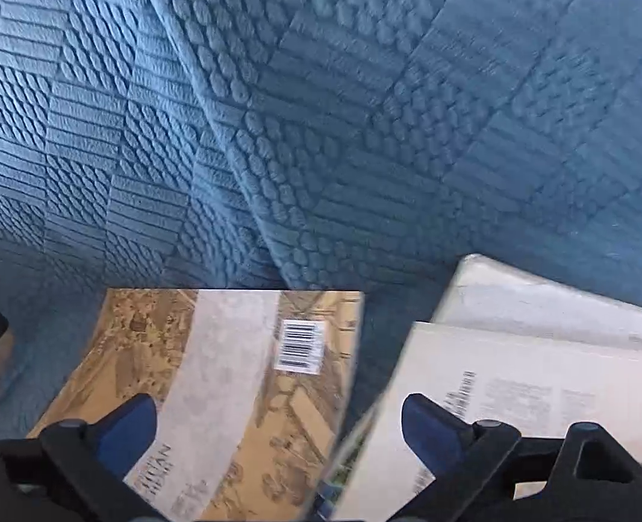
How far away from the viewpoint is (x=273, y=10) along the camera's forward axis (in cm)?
20.6

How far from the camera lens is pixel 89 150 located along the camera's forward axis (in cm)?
29.5

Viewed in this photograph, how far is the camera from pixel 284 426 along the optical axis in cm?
25.9

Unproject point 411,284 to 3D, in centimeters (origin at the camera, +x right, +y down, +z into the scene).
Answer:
(6.6, 1.7, 31.9)

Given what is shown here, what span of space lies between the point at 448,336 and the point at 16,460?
23.7cm

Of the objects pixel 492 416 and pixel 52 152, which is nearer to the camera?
pixel 492 416

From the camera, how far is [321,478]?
0.756 ft

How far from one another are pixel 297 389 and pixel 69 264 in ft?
0.86

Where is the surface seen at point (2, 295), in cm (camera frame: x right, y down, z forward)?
(-34.4, 3.1, 39.4)

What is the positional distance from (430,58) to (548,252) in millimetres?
161

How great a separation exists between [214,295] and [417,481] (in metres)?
0.21

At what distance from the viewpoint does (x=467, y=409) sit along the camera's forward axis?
0.707ft

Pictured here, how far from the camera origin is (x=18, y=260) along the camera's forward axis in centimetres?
37.3

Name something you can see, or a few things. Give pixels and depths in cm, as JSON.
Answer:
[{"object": "brown book", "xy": [242, 391], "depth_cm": 28.5}, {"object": "white book", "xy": [513, 403], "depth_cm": 20.9}]

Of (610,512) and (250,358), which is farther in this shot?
(250,358)

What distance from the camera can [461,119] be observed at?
0.808 feet

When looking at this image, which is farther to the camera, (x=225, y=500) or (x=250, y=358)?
(x=250, y=358)

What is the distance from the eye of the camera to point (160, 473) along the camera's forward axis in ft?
0.85
